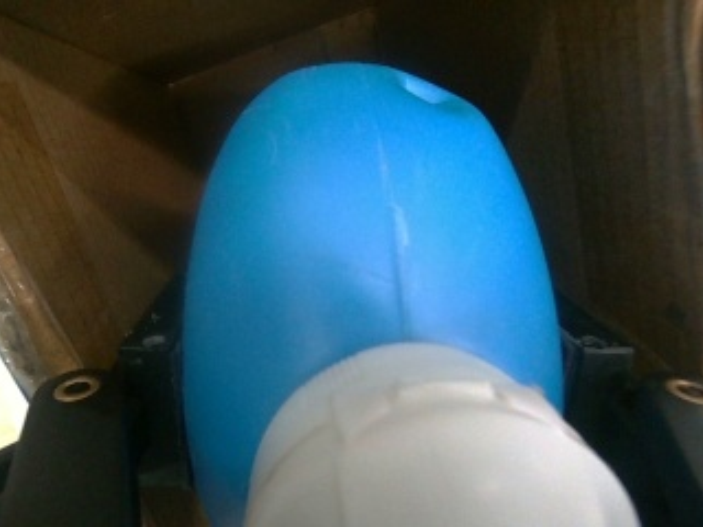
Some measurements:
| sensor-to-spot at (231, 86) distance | 0.204 m |
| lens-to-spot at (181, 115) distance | 0.202 m |
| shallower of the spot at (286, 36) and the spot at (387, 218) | The spot at (387, 218) |
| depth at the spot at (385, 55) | 0.208 m |
